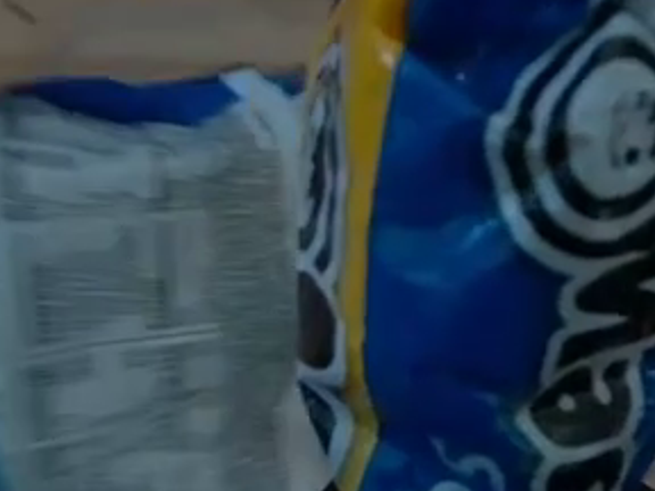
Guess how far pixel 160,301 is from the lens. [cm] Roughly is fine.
It's 18 centimetres away.
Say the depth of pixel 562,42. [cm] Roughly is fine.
It's 6 centimetres away.
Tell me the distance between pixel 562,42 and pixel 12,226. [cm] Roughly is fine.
Approximately 15 centimetres.
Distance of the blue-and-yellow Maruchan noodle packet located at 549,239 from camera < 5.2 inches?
yep
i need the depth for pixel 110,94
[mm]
Somewhere near 177 millimetres.
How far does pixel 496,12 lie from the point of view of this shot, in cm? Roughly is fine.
I'd estimate 6 centimetres.
